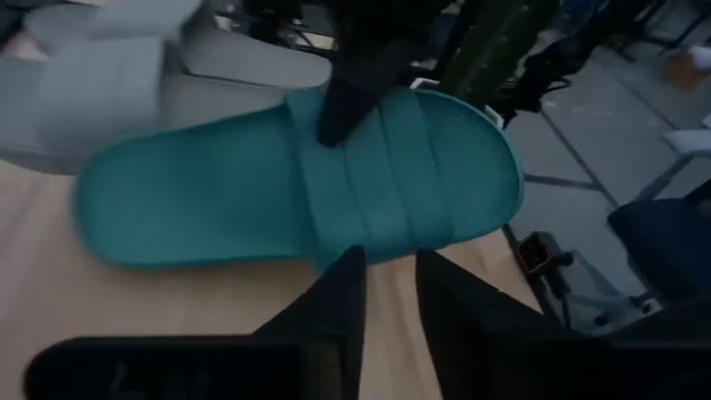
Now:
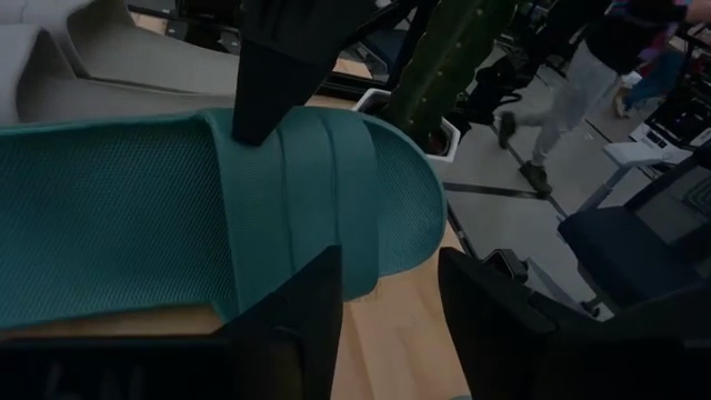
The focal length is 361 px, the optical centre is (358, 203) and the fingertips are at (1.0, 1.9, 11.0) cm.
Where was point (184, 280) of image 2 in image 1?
[283, 238]
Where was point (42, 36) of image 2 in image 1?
[166, 45]
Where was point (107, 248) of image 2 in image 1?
[227, 208]
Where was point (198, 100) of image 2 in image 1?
[277, 91]
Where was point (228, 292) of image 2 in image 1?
[313, 250]
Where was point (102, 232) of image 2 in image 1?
[225, 196]
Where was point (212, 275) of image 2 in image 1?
[303, 236]
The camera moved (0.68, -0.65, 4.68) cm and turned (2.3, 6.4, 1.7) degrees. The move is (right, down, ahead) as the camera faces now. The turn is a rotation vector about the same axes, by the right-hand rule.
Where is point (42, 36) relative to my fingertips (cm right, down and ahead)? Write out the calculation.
In image 1: (166, 45)
Lens distortion: small
Without the rotation = (166, 45) rotated by (-2.3, -6.4, -1.7) degrees = (110, 58)
Parallax in x = 110 − 42 = 68 px
Pixels from centre = 110 − 358 = -248 px
Depth = (focal length × move right − pixels from centre × move ahead) ÷ parallax = (361 × 0.68 − (-248) × 4.68) ÷ 68 = (245.48 − (-1160.64)) ÷ 68 = 1406.12 ÷ 68 = 20.7 cm
Right of the camera ≈ -18.3 cm
Down from the camera ≈ -9.7 cm
From the fingertips = (right, down, depth) − fingertips = (-18.3, -9.7, 20.7) − (1.0, 1.9, 11.0) = (-19.3, -11.6, 9.7) cm
Between the fingers? no
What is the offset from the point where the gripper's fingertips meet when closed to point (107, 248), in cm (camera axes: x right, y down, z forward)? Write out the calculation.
In image 1: (227, 208)
Lens distortion: small
Without the rotation = (227, 208) rotated by (-2.3, -6.4, -1.7) degrees = (179, 228)
Parallax in x = 179 − 107 = 72 px
Pixels from centre = 179 − 358 = -179 px
Depth = (focal length × move right − pixels from centre × move ahead) ÷ parallax = (361 × 0.68 − (-179) × 4.68) ÷ 72 = (245.48 − (-837.72)) ÷ 72 = 1083.2 ÷ 72 = 15.0 cm
Right of the camera ≈ -10.6 cm
Down from the camera ≈ 1.9 cm
From the fingertips = (right, down, depth) − fingertips = (-10.6, 1.9, 15.0) − (1.0, 1.9, 11.0) = (-11.6, 0.0, 4.0) cm
Between the fingers? no
